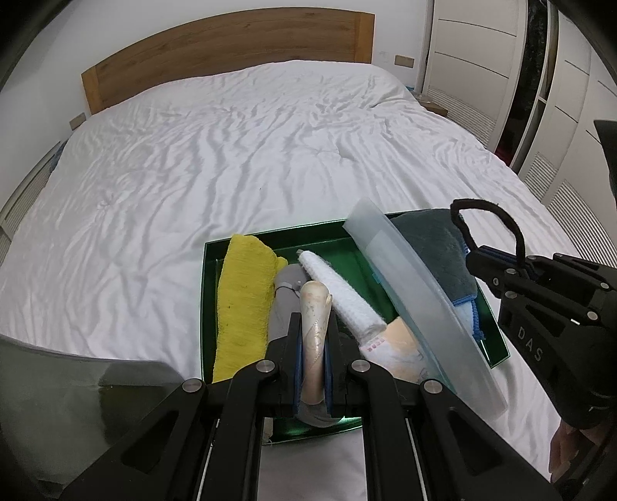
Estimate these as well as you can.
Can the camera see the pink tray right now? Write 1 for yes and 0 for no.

0

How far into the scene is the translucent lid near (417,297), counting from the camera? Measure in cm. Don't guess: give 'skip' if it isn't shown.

19.7 centimeters

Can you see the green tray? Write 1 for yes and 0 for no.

1

